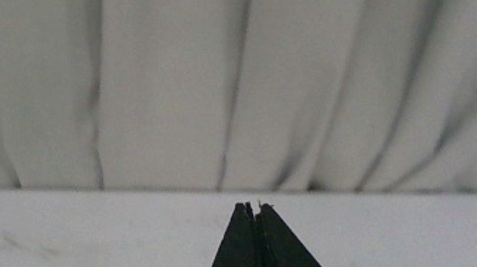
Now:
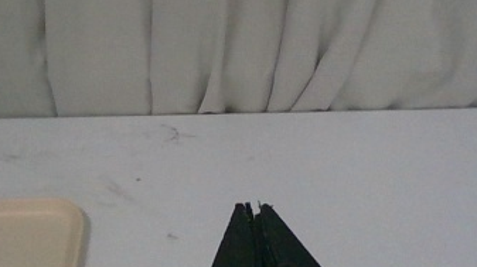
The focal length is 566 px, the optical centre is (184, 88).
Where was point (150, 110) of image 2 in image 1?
[219, 186]
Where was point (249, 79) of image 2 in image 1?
[349, 158]
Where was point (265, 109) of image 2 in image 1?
[360, 189]
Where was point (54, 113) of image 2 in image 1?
[100, 186]
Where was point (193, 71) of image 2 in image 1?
[281, 148]
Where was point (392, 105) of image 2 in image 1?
out of view
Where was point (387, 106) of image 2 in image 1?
out of view
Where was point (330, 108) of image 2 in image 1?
[441, 190]
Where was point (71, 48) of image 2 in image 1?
[130, 118]
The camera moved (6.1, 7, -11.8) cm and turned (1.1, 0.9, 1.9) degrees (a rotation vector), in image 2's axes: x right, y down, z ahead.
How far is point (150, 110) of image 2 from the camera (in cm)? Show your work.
In image 1: (219, 186)
Lens distortion: small
With the camera's turn undone = (219, 186) rotated by (-1.1, -0.9, -1.9) degrees = (214, 196)
Parallax in y = 196 − 110 = 86 px
Pixels from centre = 196 − 88 = 108 px
Depth = (focal length × move down − pixels from centre × move ahead) ÷ parallax = (566 × 7 − 108 × (-11.8)) ÷ 86 = (3962 − (-1274.4)) ÷ 86 = 5236.4 ÷ 86 = 60.9 cm
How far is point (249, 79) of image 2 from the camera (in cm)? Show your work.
In image 1: (349, 158)
Lens distortion: small
With the camera's turn undone = (349, 158) rotated by (-1.1, -0.9, -1.9) degrees = (342, 163)
Parallax in x = 342 − 249 = 93 px
Pixels from centre = 342 − 184 = 158 px
Depth = (focal length × move right − pixels from centre × move ahead) ÷ parallax = (566 × 6.1 − 158 × (-11.8)) ÷ 93 = (3452.6 − (-1864.4)) ÷ 93 = 5317 ÷ 93 = 57.2 cm
